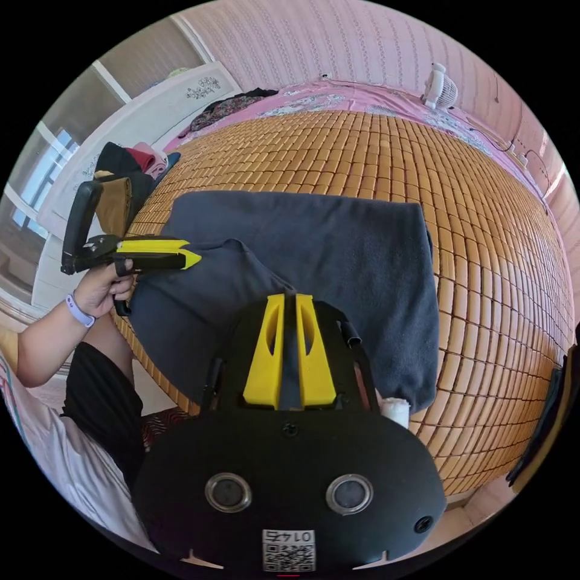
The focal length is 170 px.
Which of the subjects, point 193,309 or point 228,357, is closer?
point 228,357

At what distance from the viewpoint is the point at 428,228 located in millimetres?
152

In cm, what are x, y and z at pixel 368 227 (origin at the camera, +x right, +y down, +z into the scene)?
(7.8, -6.9, 15.1)

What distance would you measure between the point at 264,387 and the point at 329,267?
0.124 meters

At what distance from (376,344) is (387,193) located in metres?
0.195

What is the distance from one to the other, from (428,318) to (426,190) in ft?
0.648

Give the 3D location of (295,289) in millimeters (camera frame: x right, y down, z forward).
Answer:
(4, -7, 161)

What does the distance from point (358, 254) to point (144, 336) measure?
308mm

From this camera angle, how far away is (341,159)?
21.9cm

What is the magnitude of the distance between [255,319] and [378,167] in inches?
11.22

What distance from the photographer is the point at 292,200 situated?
191mm

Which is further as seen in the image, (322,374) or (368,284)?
(368,284)

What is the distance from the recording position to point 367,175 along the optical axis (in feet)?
0.646

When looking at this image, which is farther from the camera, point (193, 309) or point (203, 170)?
point (203, 170)

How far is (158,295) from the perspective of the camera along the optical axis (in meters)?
0.208

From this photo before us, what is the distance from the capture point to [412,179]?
17.7 centimetres

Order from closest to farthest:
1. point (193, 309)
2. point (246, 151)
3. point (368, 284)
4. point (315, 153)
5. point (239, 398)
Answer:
point (239, 398) < point (368, 284) < point (193, 309) < point (315, 153) < point (246, 151)

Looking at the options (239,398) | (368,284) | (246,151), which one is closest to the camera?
(239,398)

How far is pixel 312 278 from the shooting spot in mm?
159

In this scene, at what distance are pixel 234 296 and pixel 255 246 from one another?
6.3 centimetres

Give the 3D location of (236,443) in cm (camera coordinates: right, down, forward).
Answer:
(-1.7, 4.5, 3.9)

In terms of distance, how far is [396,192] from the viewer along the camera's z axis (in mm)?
176

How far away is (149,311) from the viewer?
0.676 ft
